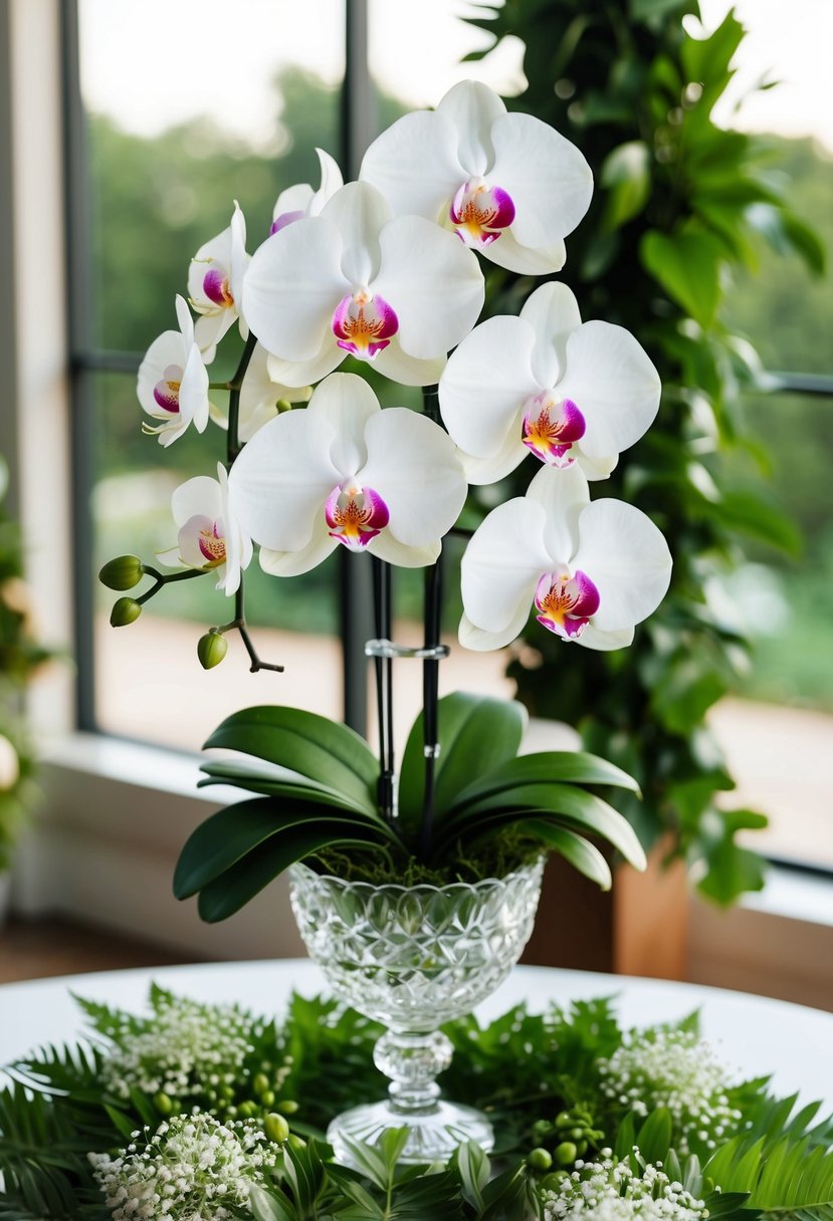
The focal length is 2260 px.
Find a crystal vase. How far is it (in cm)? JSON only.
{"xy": [414, 985], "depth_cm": 109.4}
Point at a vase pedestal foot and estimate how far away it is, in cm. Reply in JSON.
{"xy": [420, 1130], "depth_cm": 113.0}
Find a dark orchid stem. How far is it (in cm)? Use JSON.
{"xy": [431, 665], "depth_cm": 108.9}
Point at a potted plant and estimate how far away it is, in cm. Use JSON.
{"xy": [395, 499], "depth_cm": 99.1}
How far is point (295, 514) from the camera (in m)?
0.999
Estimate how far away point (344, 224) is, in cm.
99.8
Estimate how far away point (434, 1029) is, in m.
1.146
